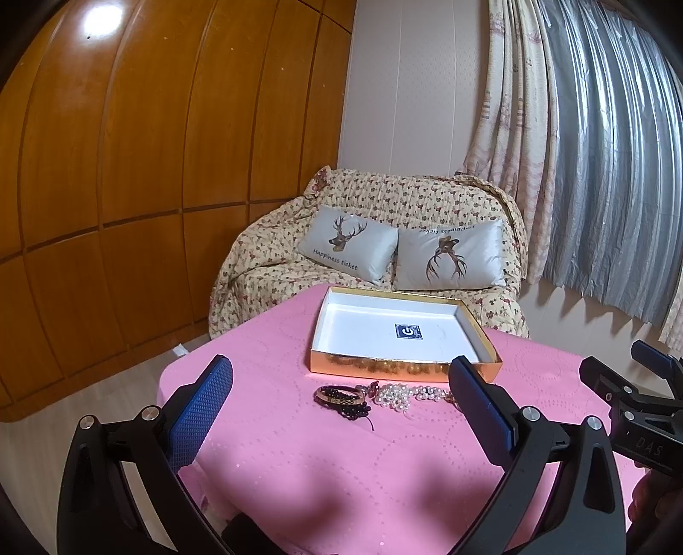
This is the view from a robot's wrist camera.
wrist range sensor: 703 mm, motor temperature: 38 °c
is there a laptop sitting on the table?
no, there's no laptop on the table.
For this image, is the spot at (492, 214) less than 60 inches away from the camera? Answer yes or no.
Yes
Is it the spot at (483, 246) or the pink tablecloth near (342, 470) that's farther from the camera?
The spot at (483, 246)
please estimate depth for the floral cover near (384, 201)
56 inches
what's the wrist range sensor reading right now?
703 mm
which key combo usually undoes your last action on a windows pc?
ctrl + z
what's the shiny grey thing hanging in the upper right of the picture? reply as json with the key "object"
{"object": "curtain"}
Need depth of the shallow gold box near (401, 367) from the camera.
15 inches
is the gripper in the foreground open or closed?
it's open
